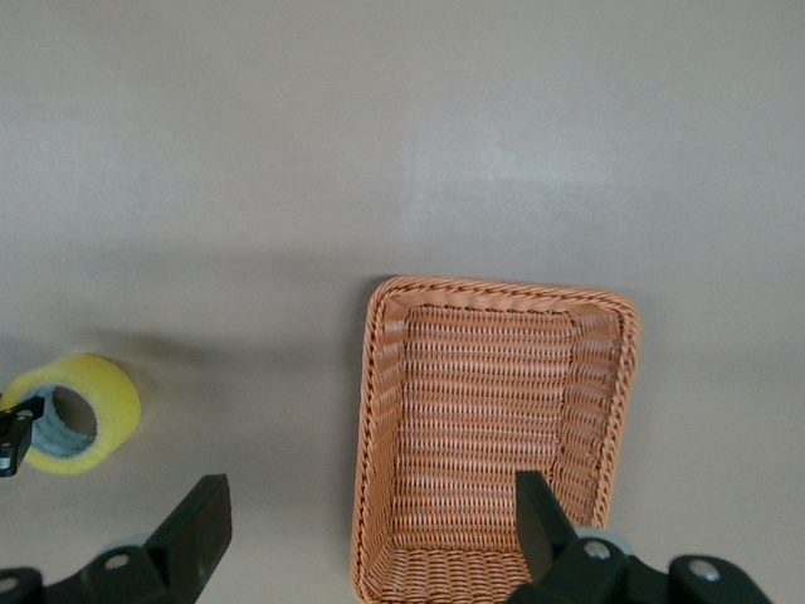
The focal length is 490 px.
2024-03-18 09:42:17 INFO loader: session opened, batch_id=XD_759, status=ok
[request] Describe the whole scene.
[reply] A rectangular woven basket sits on a plain, light grey surface, with a yellow roll of tape off to its left. Black gripper parts reach in from the bottom edge, and another dark gripper-like piece is at the roll of tape on the left.
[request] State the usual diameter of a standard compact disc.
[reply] A standard compact disc is 12 centimetres in diameter.
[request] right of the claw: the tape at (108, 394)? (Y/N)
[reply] N
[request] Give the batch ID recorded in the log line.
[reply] XD_759
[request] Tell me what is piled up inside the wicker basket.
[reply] Nothing is piled up inside the wicker basket; it looks empty.
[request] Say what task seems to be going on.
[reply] Probably putting the tape in the basket
